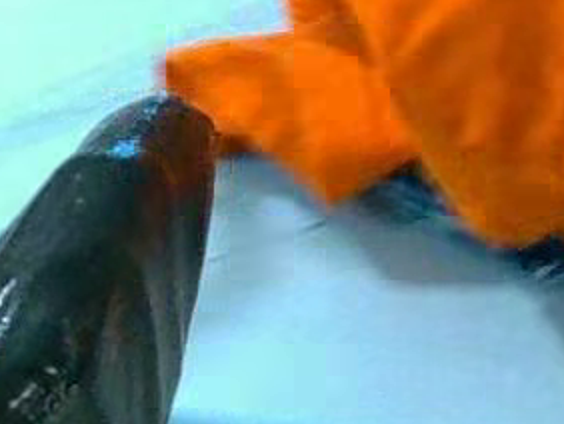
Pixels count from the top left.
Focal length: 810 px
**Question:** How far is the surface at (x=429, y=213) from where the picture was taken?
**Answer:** The surface at (x=429, y=213) sits about 19.9 cm away.

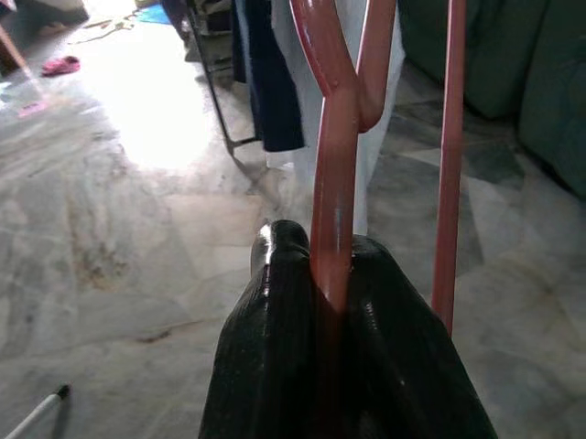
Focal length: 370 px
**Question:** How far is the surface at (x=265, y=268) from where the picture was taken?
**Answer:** The surface at (x=265, y=268) sits about 6.8 cm away.

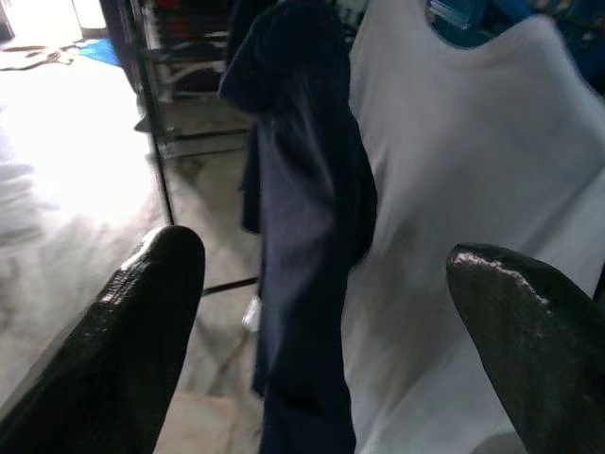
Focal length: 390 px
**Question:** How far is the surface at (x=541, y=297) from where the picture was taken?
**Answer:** The surface at (x=541, y=297) sits about 6.6 cm away.

